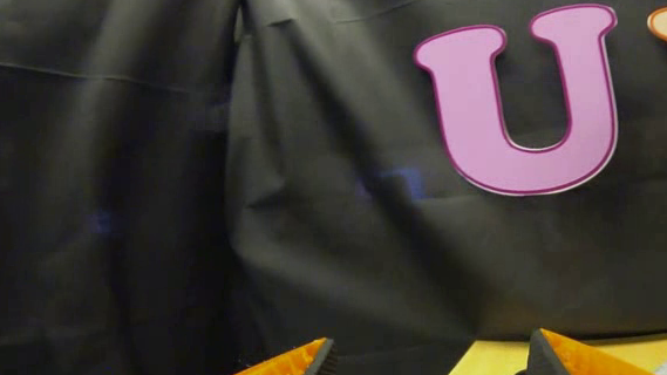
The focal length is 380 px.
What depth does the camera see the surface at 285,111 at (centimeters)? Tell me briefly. The distance between the lens and the surface at 285,111 is 70.7 centimeters.
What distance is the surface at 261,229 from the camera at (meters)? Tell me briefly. Seen from the camera, the surface at 261,229 lies at a depth of 0.721 meters.
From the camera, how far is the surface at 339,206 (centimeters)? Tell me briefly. The surface at 339,206 is at a depth of 68.3 centimeters.
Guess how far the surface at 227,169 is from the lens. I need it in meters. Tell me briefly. The depth of the surface at 227,169 is 0.721 meters.
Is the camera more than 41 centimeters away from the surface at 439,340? yes
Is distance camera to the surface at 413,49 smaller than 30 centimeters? no
